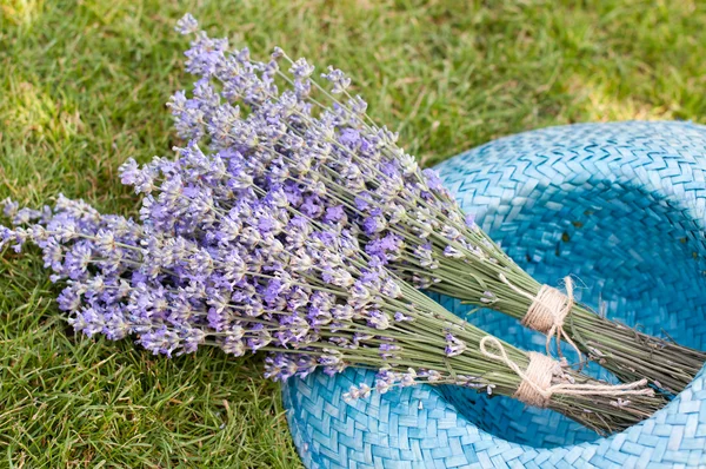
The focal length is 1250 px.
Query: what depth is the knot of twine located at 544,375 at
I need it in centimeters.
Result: 67
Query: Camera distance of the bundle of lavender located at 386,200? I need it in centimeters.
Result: 66
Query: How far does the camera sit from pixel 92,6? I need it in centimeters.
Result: 90
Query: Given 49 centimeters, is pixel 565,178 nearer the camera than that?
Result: No
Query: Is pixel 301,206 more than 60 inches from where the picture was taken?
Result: No
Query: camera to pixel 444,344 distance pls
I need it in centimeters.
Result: 67
